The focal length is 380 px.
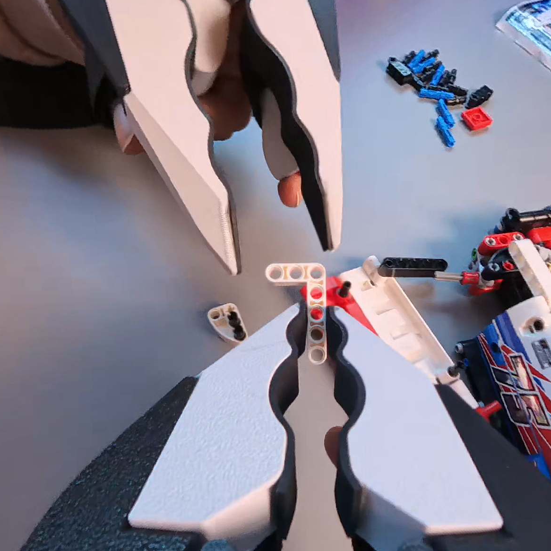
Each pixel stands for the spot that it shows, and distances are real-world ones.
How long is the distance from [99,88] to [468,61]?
0.288m

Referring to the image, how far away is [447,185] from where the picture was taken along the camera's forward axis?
0.253m

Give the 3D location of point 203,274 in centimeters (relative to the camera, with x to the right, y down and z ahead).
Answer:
(-3.8, 0.3, 22.4)

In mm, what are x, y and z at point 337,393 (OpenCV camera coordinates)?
(19, 35, 106)

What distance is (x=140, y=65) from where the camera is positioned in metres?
0.144

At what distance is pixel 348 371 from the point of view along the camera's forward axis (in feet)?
0.314

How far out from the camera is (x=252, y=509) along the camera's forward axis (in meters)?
0.061

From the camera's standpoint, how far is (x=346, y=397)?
100 mm

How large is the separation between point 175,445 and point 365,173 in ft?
0.741

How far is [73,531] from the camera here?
6.0 centimetres

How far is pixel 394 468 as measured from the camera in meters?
0.065

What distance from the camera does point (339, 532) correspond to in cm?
14.8

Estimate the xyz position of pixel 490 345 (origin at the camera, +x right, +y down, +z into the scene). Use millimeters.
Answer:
(108, 36, 174)

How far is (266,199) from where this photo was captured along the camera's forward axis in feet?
0.824
